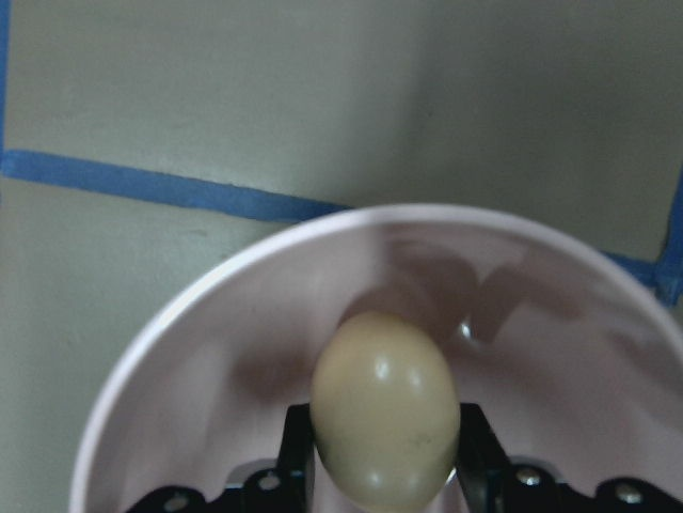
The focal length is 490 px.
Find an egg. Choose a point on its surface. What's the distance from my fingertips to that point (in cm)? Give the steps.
Where the fingertips would meet: at (382, 436), depth ≈ 16.0 cm
Egg: at (385, 406), depth ≈ 13.2 cm
Forward = object depth - fingertip depth = 13.2 - 16.0 = -2.8 cm
Right of the fingertips ≈ -0.1 cm
Down from the fingertips ≈ -1.8 cm
Distance = √(forward² + right² + down²) = √((-2.8)² + (-0.1)² + (-1.8)²) = 3.3 cm
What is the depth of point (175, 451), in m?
0.135
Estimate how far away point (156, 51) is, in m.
0.155
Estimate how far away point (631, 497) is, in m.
0.101
